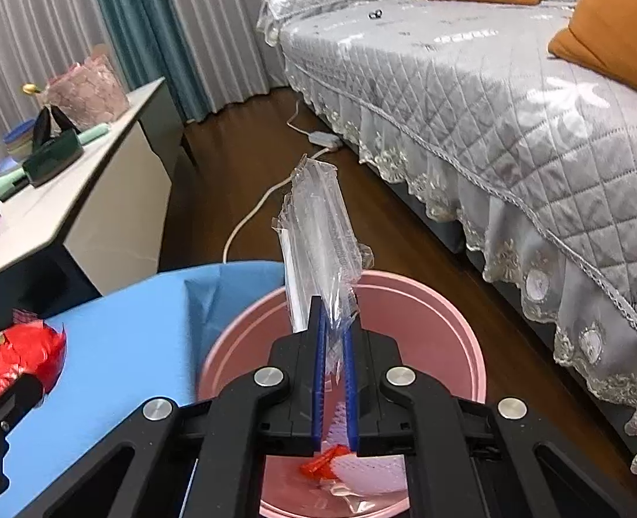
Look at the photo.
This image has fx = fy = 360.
### Could you estimate how far the pink bin seen at (240,352) is from the camera (cm)?
35.7 cm

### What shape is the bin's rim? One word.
Round

### Measure pixel (137,140) to the pink bin seen at (240,352), straight line. [cm]
63.6 cm

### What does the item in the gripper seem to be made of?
Thin clear plastic

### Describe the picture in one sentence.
A gripper holds a crumpled clear wrapper over a pink bin with some trash in it, in a bedroom with a grey quilted bed and a white-topped table.

